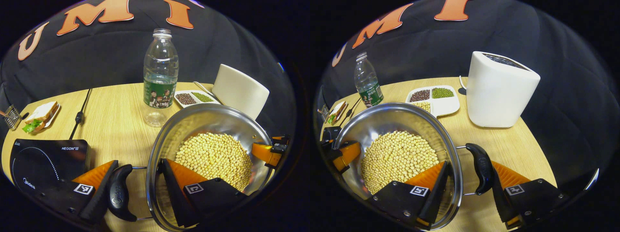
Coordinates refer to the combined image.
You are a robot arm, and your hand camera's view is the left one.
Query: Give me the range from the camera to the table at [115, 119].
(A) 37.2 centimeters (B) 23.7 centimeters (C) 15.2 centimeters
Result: B
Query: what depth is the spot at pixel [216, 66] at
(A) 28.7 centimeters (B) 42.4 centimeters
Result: B
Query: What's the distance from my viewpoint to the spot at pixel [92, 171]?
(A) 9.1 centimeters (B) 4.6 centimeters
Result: A
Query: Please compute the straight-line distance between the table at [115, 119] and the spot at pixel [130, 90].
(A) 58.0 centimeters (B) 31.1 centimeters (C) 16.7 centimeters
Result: C
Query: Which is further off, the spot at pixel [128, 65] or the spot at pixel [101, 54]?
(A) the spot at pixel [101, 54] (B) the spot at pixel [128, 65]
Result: B
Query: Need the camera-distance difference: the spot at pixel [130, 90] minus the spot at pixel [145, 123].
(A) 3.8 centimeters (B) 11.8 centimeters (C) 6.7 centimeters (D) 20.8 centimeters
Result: B
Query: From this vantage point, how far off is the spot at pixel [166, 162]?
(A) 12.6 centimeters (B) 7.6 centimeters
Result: A
